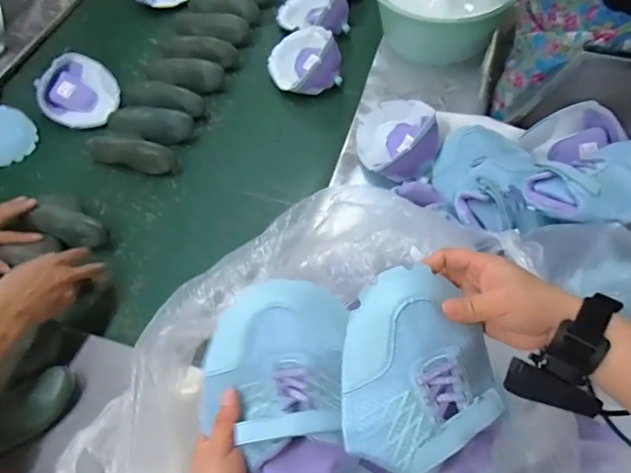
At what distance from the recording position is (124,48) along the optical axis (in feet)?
3.42

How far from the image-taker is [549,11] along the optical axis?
701mm

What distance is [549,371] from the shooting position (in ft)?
1.12

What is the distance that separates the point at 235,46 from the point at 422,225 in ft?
2.49

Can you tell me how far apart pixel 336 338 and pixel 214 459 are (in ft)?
0.45

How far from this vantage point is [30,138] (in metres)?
0.91

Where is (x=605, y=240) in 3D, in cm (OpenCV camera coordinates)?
(33.7, 0.4, 48.2)

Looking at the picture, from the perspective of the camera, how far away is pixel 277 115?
908mm

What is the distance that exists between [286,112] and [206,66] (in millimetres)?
188

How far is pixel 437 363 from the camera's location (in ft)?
1.09

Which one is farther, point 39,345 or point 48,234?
point 48,234

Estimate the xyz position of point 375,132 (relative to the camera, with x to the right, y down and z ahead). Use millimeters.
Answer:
(116, -195, 814)

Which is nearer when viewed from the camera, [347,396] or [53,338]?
[347,396]

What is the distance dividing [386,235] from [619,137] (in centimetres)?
47.7

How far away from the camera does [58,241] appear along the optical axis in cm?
75.5

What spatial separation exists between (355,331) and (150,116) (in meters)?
0.69

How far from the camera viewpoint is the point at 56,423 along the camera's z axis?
1.969ft

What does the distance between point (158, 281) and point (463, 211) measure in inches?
20.18

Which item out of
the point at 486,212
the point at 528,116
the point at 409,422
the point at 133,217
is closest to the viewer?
the point at 409,422

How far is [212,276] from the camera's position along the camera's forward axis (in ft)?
1.69

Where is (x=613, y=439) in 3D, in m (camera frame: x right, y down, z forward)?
(0.313, 0.213, 0.426)

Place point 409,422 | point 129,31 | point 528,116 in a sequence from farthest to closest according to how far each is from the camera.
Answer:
point 129,31 → point 528,116 → point 409,422
